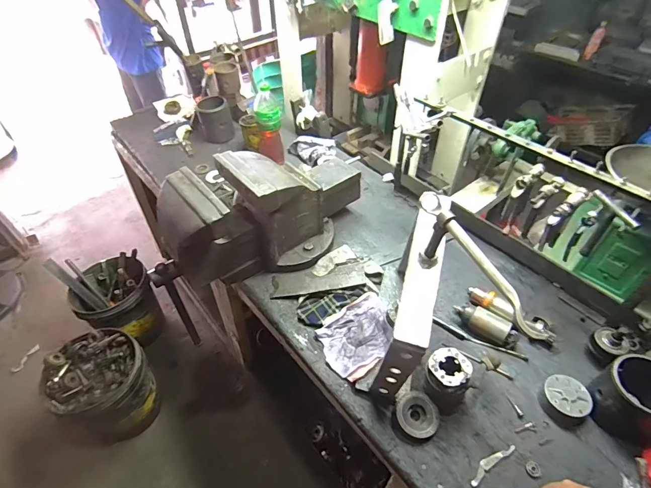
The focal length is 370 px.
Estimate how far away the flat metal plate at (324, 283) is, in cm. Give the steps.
Opposite edges: (273, 287), (364, 272)
True size ~ 22.5 cm
Size in pixels = sqrt((364 - 273)**2 + (287 - 272)**2) = 92 px
Depth = focal length * true size / size in pixels = 370 * 22.5 / 92 = 90.5 cm
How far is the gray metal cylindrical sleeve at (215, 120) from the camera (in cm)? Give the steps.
Opposite edges: (209, 96), (224, 143)
True size ~ 18.0 cm
Size in pixels = sqrt((224 - 209)**2 + (143 - 96)**2) = 49 px
Depth = focal length * true size / size in pixels = 370 * 18.0 / 49 = 135.9 cm
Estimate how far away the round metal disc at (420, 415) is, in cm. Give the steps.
Opposite edges: (416, 390), (416, 440)
True size ~ 9.4 cm
Size in pixels = 440 - 390 = 50 px
Depth = focal length * true size / size in pixels = 370 * 9.4 / 50 = 69.6 cm
